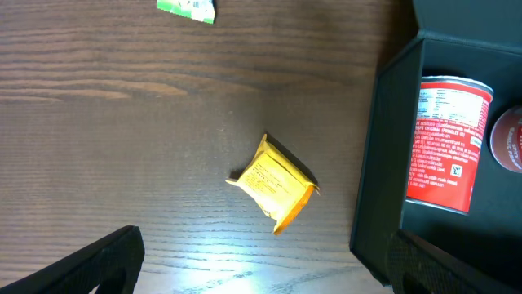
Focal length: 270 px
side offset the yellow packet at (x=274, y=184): Right by 1.1 centimetres.
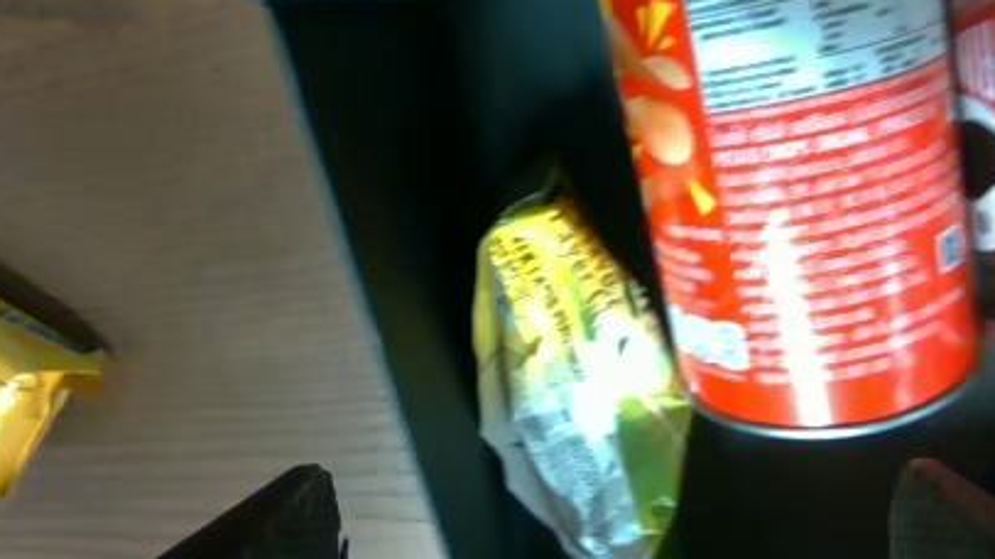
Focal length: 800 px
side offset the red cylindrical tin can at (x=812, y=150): Right by 3.6 centimetres.
